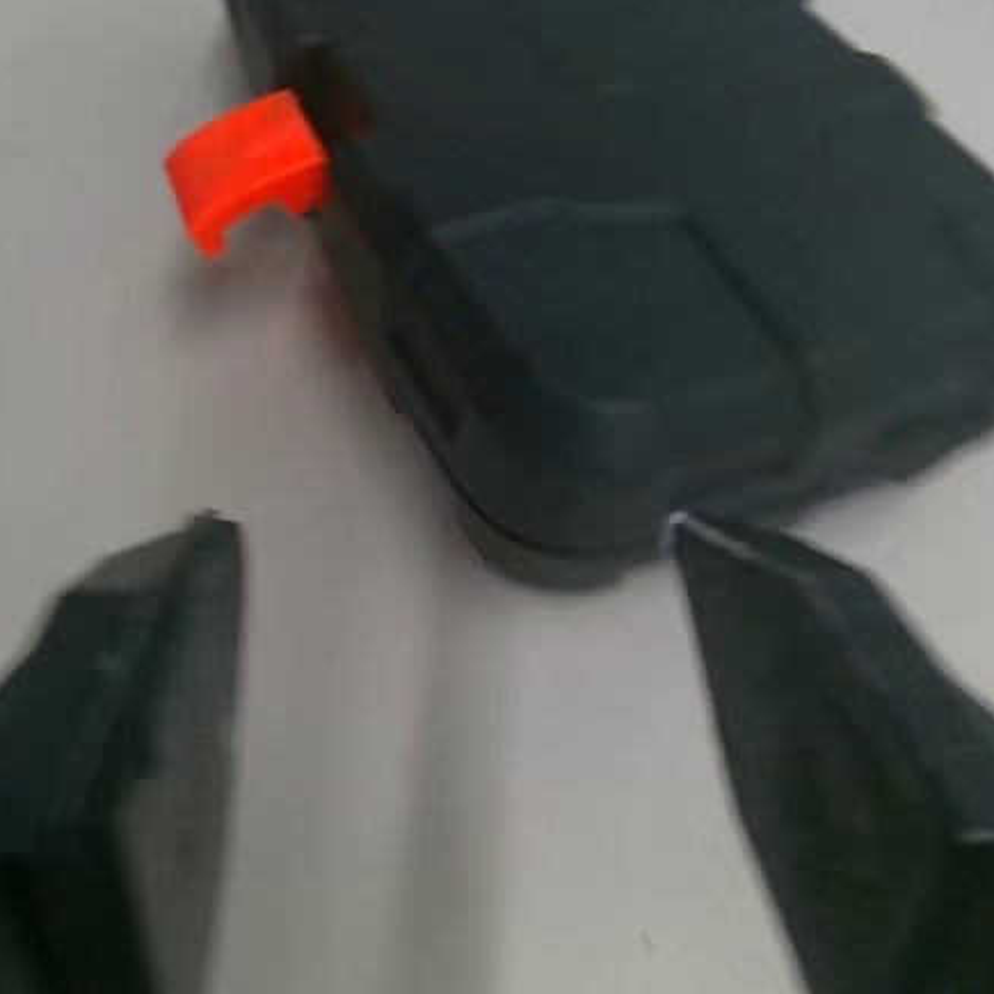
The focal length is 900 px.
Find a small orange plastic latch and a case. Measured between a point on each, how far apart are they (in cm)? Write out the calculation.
Small orange plastic latch: at (254, 158), depth ≈ 20.7 cm
Case: at (666, 254), depth ≈ 17.7 cm
Offset in the image plane ≈ 9.0 cm
Depth offset = 20.7 - 17.7 = 3.0 cm
Straight-line distance = √(offset in the image plane² + depth offset²) = √(9.0² + 3.0²) = 9.5 cm
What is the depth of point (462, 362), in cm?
17.4
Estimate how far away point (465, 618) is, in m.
0.200
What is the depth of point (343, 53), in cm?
21.5
